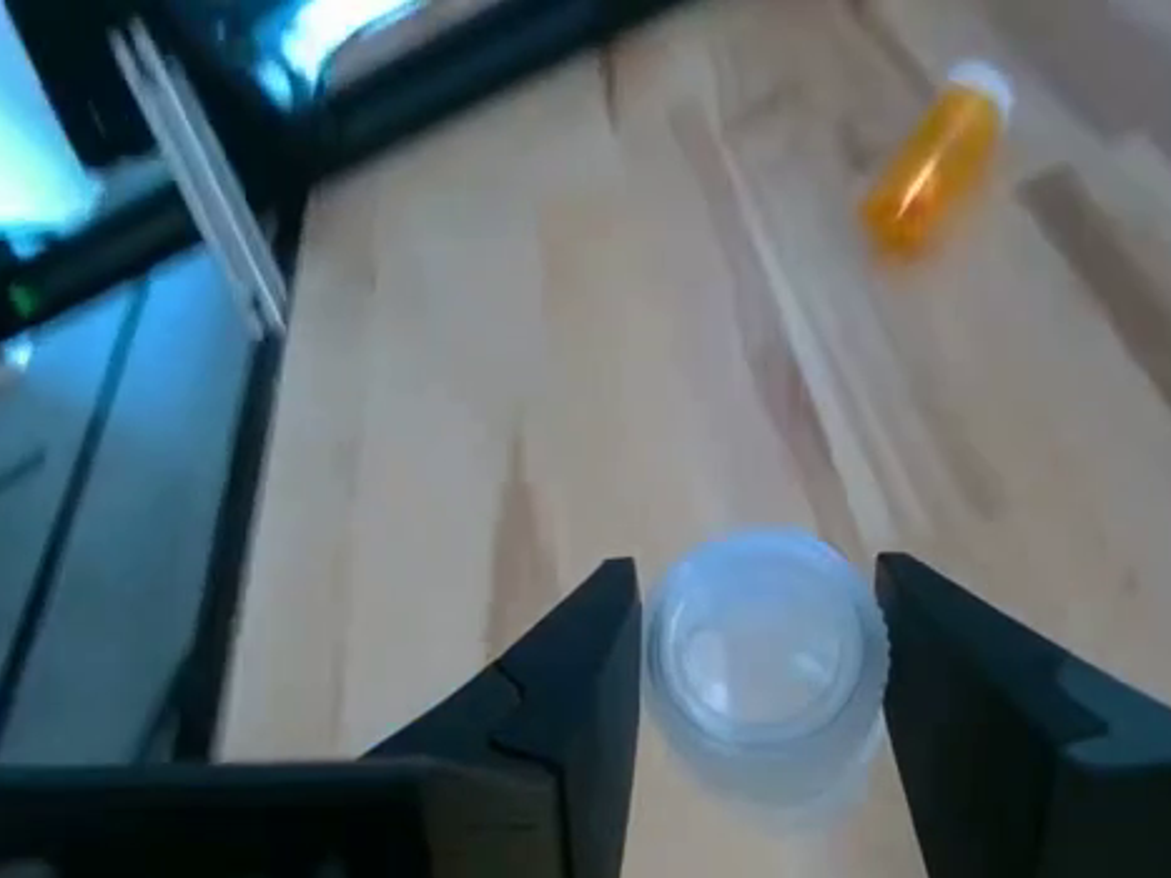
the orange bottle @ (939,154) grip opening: 30 mm
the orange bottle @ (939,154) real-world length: 70 mm
